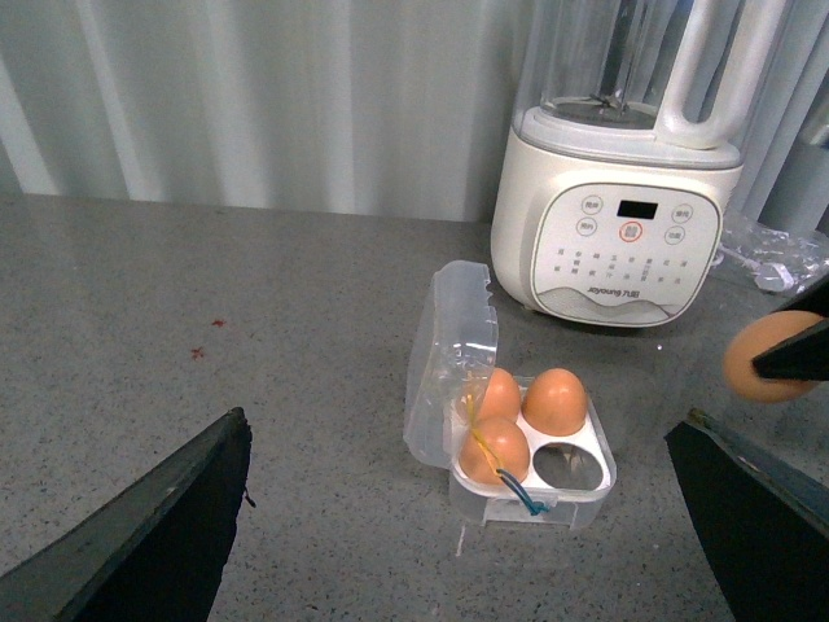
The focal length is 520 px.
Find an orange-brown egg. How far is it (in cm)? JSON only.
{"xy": [553, 411], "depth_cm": 32.6}
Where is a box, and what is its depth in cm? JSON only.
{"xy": [571, 478], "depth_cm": 31.1}
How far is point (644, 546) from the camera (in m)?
0.305
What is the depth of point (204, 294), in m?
0.525
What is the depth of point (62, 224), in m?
0.655
